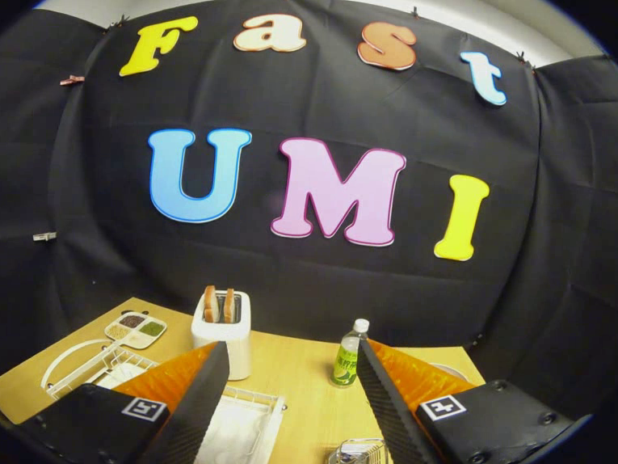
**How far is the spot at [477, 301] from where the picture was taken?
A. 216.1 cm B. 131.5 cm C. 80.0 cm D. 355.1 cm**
C

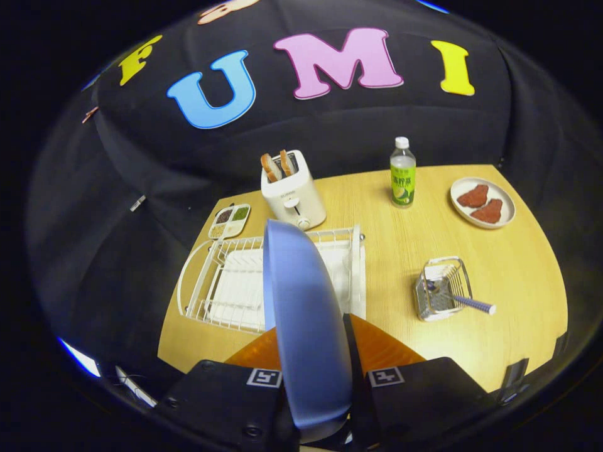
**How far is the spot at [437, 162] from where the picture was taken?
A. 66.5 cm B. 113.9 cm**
A

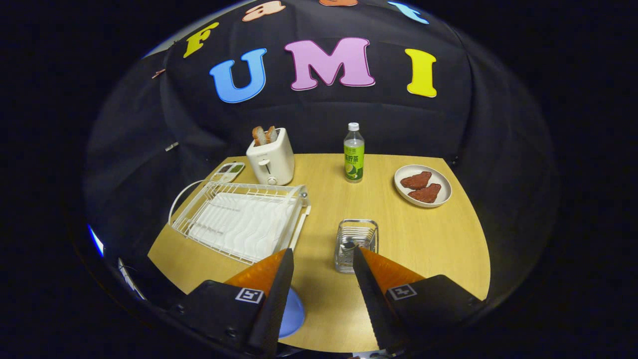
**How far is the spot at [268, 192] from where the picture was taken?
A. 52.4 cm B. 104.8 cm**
A

